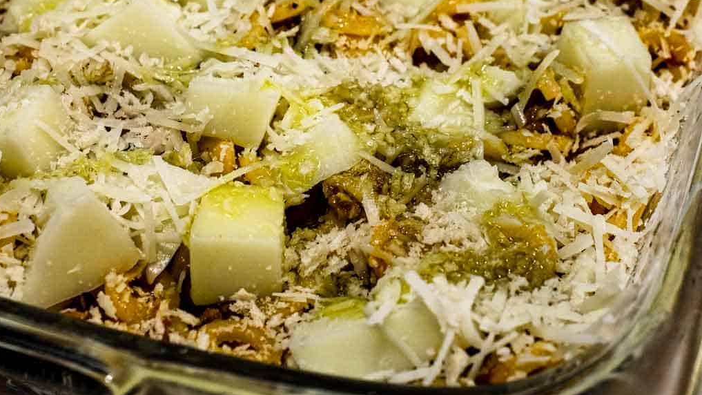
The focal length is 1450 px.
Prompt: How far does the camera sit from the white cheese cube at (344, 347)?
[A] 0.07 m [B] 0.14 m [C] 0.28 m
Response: C

